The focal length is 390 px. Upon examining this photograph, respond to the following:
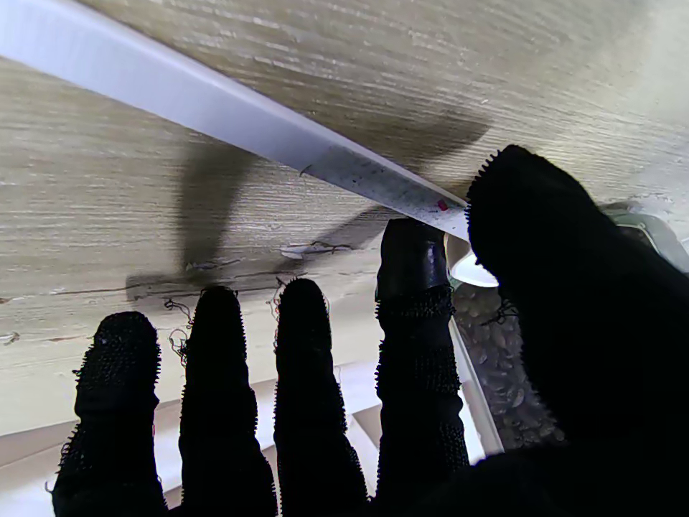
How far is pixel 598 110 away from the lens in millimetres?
102

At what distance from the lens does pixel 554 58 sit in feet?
0.260

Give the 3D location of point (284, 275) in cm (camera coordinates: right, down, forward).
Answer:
(-2.4, 0.7, 15.2)

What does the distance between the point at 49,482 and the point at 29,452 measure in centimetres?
3.5

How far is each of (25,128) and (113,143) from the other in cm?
1.2

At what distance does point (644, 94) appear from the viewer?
102 millimetres

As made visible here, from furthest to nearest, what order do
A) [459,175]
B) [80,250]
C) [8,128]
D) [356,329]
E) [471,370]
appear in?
[356,329] → [471,370] → [459,175] → [80,250] → [8,128]

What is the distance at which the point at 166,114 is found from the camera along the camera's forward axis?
6.2 cm

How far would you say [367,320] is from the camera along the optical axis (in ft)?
0.930

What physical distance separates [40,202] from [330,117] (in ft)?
0.195

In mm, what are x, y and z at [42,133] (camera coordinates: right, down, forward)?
(-48, -20, 59)

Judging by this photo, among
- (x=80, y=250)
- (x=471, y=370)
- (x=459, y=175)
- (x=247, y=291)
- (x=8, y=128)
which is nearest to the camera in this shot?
(x=8, y=128)

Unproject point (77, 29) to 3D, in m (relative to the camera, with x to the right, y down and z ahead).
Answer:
(-0.034, -0.029, 0.047)

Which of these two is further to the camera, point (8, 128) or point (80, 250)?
point (80, 250)

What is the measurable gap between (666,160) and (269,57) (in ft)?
0.511

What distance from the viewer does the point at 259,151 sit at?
3.08 inches

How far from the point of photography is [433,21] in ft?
0.205

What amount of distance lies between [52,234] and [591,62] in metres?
0.121

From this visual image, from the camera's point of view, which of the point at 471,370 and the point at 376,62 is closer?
the point at 376,62

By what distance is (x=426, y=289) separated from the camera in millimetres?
124

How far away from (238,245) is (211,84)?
62mm

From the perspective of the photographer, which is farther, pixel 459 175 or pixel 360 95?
pixel 459 175

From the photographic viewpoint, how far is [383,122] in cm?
8.2
